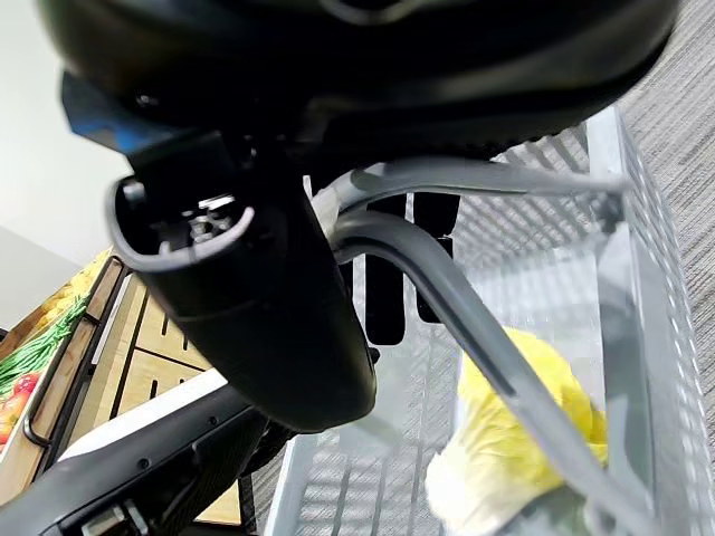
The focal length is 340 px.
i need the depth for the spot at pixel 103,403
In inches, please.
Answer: Somewhere near 34 in.
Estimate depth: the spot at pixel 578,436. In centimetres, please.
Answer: I'd estimate 9 cm.
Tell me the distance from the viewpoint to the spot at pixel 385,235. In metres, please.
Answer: It's roughly 0.08 m from the lens.
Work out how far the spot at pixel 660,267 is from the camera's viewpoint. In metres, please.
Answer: Roughly 0.19 m from the viewpoint.
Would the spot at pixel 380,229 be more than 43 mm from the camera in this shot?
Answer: yep
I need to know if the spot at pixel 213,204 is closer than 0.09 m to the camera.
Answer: yep
